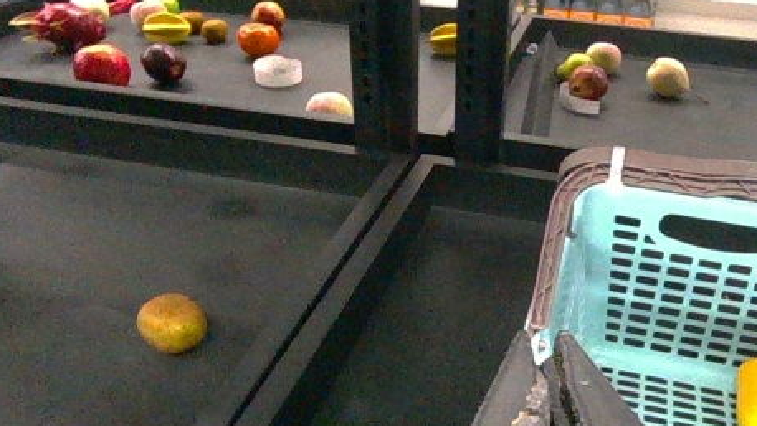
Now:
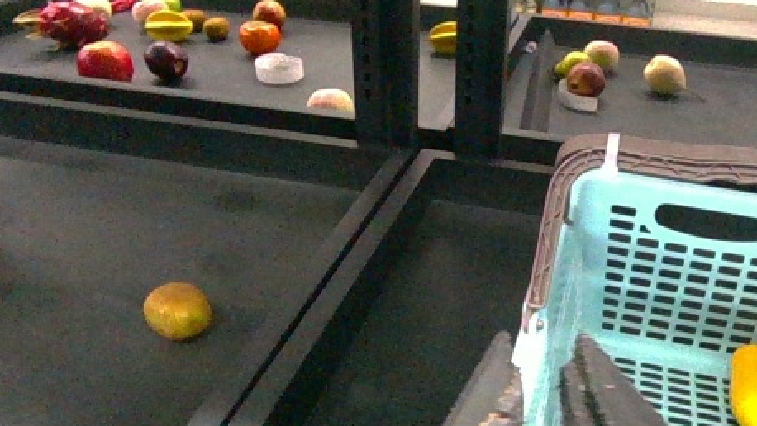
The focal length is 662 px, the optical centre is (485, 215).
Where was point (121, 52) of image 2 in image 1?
[118, 54]
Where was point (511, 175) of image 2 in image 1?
[512, 181]
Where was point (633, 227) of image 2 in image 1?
[638, 237]
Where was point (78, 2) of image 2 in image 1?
[75, 4]
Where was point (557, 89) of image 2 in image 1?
[559, 92]
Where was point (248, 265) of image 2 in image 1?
[245, 274]
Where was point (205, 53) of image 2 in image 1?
[203, 56]
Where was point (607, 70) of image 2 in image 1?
[609, 72]
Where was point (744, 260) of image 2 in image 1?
[751, 271]
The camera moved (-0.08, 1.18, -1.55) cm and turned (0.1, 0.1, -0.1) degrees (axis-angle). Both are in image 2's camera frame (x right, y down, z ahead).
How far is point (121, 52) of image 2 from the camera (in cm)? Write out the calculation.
Match in image 1: (118, 54)
Lens distortion: small
With the camera's turn undone = (118, 54) rotated by (-0.1, -0.1, 0.1) degrees = (117, 54)
Disparity in x = 117 - 121 = -4 px, too small to triangulate
Depth ≈ 129.0 cm
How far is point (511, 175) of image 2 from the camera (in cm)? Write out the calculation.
Match in image 1: (512, 181)
Lens distortion: small
With the camera's turn undone = (512, 181) rotated by (-0.1, -0.1, 0.1) degrees = (511, 182)
Disparity in y = 182 - 175 = 7 px, too small to triangulate
Depth ≈ 93.4 cm
